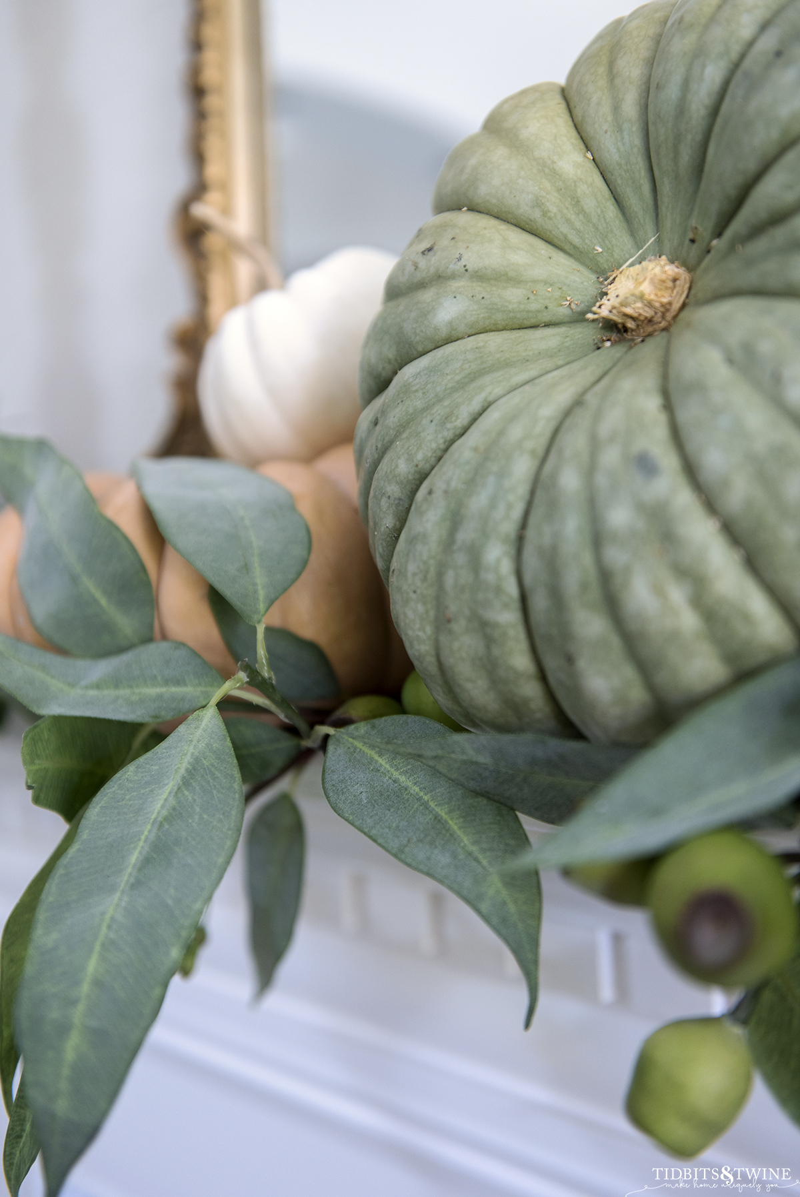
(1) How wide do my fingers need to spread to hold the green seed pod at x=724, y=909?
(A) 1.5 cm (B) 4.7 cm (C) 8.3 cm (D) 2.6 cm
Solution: (D)
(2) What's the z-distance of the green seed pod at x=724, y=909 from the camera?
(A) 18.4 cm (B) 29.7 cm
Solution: (A)
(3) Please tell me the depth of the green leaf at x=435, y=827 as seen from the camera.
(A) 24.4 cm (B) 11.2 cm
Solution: (A)
